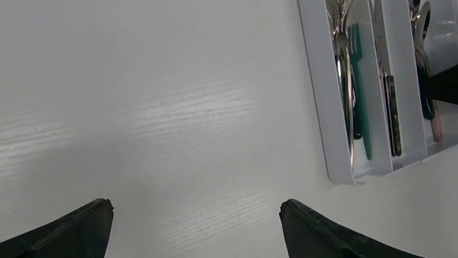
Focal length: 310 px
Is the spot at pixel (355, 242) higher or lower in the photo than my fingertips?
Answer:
Lower
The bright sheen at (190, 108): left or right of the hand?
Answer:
Left
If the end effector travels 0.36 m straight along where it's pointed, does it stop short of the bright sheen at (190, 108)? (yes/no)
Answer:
No
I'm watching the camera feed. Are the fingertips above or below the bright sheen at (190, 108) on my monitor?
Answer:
Below
